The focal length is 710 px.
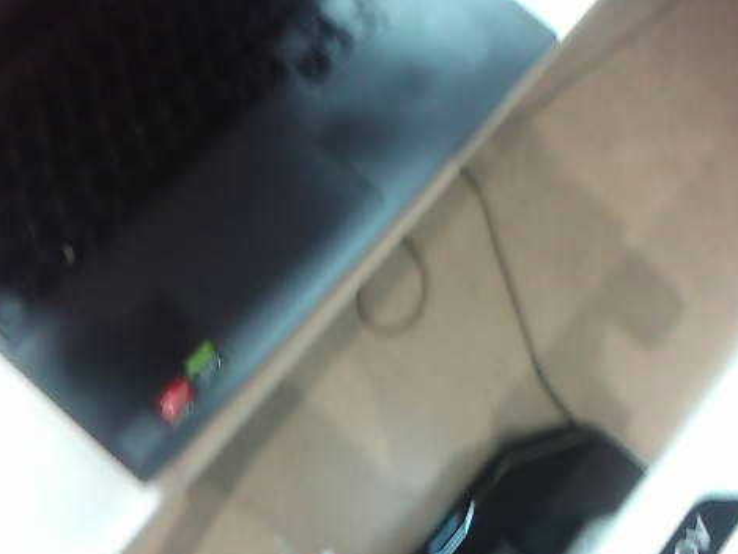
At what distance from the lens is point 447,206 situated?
49.14 inches

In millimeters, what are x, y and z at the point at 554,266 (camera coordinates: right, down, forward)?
(323, -18, 1226)

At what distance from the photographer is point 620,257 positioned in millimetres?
1237

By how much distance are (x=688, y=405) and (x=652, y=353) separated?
0.340ft

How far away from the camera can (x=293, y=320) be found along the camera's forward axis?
38.8 centimetres

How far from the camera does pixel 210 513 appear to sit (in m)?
1.086

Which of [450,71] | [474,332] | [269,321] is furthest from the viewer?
[474,332]

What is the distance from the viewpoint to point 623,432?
115.1 cm

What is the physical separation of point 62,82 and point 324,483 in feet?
2.671

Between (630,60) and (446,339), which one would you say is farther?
(630,60)

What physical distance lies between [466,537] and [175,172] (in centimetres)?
75.5

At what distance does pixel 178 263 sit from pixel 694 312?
1.064 m

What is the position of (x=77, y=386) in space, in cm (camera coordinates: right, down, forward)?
(-14.7, 5.6, 37.2)

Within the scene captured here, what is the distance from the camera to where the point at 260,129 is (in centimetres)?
41.9

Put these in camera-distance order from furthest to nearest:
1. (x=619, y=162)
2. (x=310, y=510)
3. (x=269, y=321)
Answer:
(x=619, y=162)
(x=310, y=510)
(x=269, y=321)

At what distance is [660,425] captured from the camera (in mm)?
1158

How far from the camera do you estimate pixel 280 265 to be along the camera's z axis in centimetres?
39.7

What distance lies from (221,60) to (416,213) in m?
0.145

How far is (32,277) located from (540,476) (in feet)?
2.655

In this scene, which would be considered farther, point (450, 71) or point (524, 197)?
point (524, 197)

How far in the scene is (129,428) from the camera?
0.367 m

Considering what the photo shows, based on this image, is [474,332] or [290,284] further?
[474,332]

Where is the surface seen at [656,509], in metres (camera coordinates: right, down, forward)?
(0.161, 0.130, 0.389)
